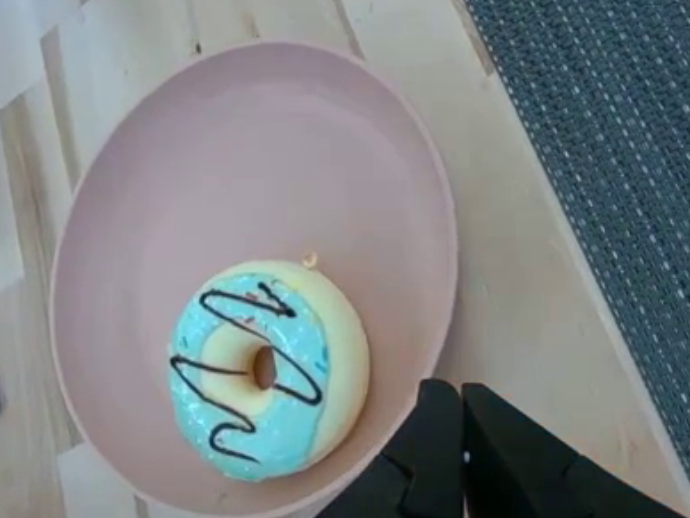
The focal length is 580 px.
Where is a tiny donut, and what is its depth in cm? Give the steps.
Pixel: (262, 424)
Opposite edges: (269, 262), (269, 477)
Size in pixels = 477 - 262 = 215 px
True size ~ 7.8 cm
Distance = focal length * true size / size in pixels = 580 * 7.8 / 215 = 21.0 cm
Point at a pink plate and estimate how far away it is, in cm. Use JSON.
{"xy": [269, 161], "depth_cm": 25.6}
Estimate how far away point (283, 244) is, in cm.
24.9
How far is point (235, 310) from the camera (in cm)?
21.4
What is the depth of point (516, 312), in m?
0.213
